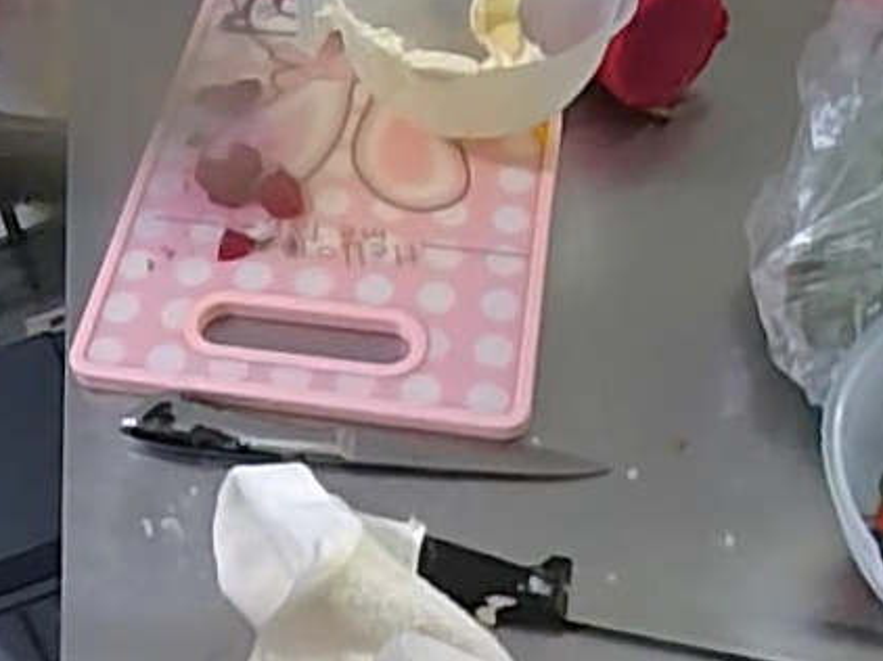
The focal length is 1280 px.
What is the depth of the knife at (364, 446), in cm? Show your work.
Edges: (121, 418), (600, 477)
Physical size parallel to the image plane ≈ 22.2 cm
Apparent size = √((600 − 121)² + (477 − 418)²) = 483 px
Depth = focal length × physical size / apparent size = 1280 × 22.2 / 483 = 58.8 cm
